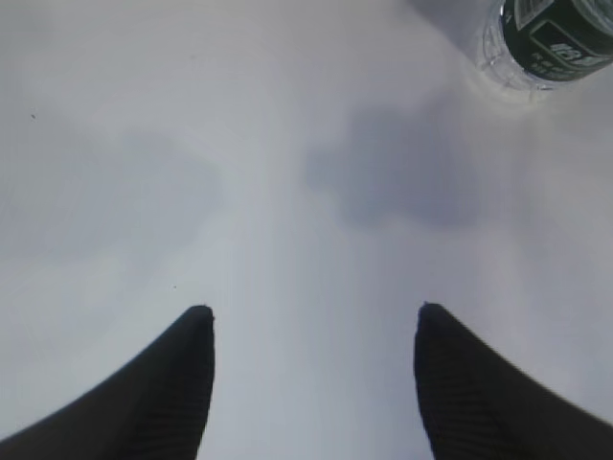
End effector frame, image vertical: up or down toward the bottle?
Answer: Up
In which direction and by how much should the end effector translate sideways to align with the bottle? A rough figure will do.
Answer: Right 103 millimetres
For this image, determine the depth of the bottle. A rough figure will do.
Answer: 213 millimetres
